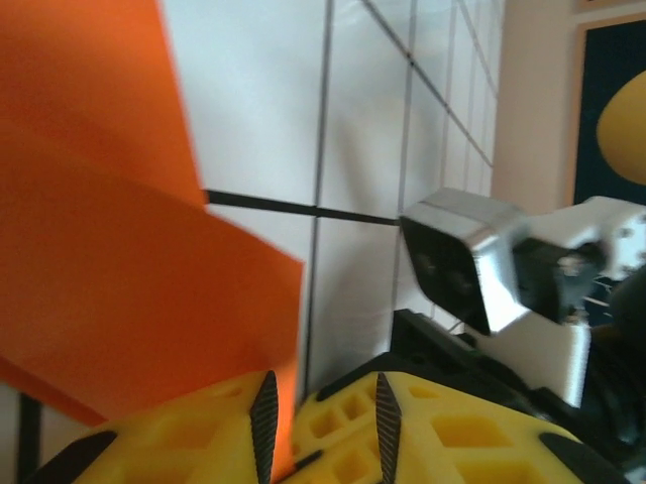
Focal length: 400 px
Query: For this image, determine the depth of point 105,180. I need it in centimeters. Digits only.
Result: 8.1
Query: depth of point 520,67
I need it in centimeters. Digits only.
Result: 63.3
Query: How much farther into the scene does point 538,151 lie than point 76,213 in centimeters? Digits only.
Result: 54.0
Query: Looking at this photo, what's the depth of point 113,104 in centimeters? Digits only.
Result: 8.3
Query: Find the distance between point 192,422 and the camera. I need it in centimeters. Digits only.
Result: 7.2
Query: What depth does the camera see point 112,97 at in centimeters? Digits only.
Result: 8.3
